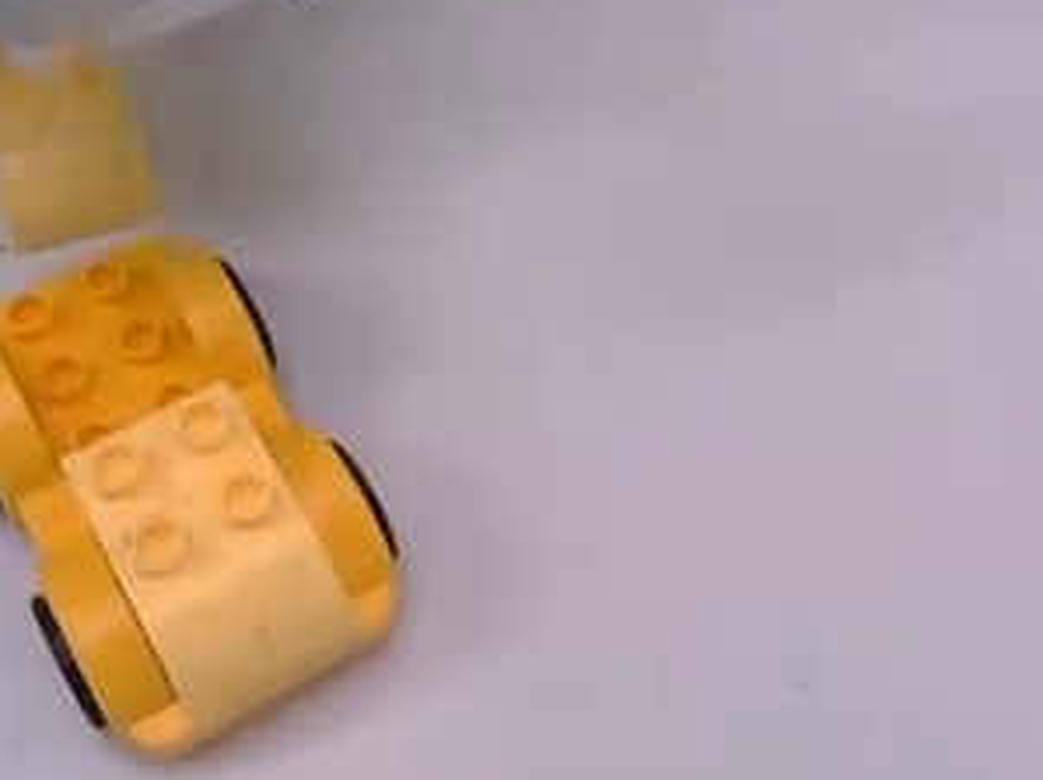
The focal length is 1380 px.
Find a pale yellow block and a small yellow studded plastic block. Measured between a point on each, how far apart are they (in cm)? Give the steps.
Pale yellow block: at (201, 526), depth: about 22.9 cm
Small yellow studded plastic block: at (61, 131), depth: about 29.1 cm
Offset in the image plane: about 8.5 cm
Depth offset = 29.1 - 22.9 = 6.2 cm
Total distance = sqrt(offset in the image plane^2 + depth offset^2) = sqrt(8.5^2 + 6.2^2) = 10.5 cm
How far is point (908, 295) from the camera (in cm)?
30.9
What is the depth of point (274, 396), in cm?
26.3
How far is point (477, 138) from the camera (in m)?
0.33
